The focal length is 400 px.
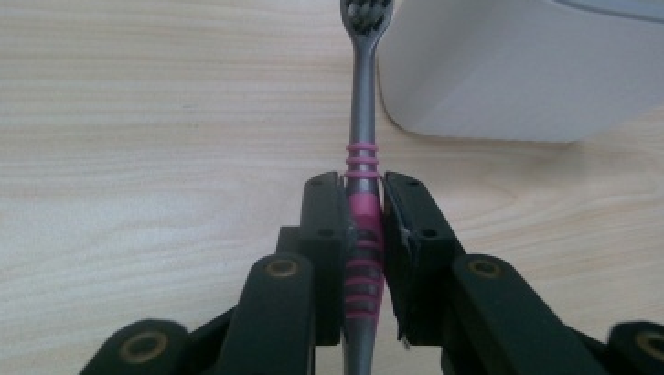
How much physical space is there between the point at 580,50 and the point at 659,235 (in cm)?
18.1

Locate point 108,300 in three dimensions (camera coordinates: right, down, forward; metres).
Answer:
(-0.094, 0.048, 0.164)

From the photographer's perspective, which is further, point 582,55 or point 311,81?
point 311,81

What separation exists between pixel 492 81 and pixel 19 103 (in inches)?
8.37

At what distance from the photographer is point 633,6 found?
13.2cm

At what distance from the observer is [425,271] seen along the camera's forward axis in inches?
3.08

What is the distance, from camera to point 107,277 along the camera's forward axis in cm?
16.7

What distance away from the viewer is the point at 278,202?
0.647 ft

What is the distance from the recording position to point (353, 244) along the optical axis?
9.6 centimetres

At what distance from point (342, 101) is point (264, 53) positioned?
0.167 feet

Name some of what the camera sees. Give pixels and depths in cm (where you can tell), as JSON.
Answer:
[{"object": "toothbrush", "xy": [361, 145]}, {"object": "white holder", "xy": [542, 63], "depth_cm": 15.8}]

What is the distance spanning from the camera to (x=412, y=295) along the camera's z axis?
0.261 ft

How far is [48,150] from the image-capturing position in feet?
0.573

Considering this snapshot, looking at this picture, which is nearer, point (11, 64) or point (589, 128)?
point (11, 64)

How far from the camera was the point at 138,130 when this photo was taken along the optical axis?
0.616 feet

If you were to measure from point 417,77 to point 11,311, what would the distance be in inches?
7.83

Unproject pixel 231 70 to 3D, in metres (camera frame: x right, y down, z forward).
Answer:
(-0.054, -0.063, 0.210)
